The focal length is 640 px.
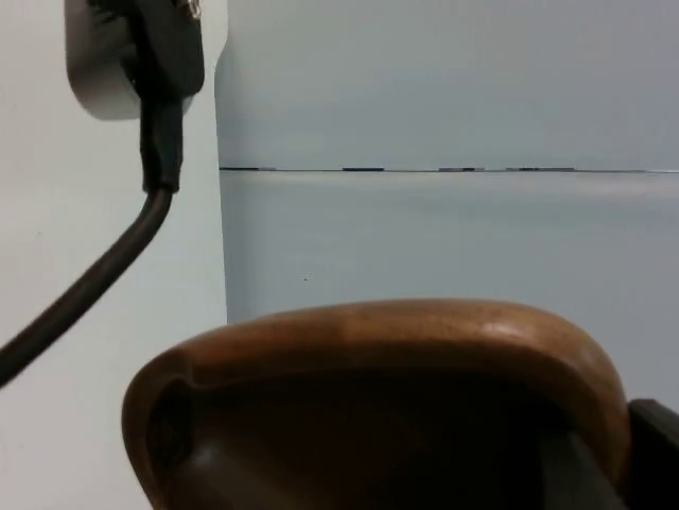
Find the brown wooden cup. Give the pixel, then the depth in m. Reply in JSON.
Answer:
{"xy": [372, 392], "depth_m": 0.118}

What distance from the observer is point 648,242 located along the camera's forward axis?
1.745ft

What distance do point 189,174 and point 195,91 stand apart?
453 mm

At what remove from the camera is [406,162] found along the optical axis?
59.6 centimetres

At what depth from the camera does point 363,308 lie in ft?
0.39

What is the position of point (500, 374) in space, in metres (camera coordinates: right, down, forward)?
(0.027, 0.017, 0.110)

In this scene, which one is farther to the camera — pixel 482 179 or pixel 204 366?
pixel 482 179

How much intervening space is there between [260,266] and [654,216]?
37.3cm

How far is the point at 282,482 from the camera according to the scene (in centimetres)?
13.2

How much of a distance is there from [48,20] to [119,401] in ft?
0.96

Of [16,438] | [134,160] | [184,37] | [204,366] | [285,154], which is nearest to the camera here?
[204,366]

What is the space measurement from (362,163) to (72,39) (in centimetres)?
45.6

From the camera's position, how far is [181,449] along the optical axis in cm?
12.9

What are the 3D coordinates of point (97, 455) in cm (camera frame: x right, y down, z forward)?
(-19.2, 14.5, 51.9)

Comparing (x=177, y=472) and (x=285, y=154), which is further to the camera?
(x=285, y=154)

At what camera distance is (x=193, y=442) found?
12.9cm

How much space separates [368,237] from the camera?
2.053ft

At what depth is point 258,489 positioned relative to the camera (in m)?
0.13
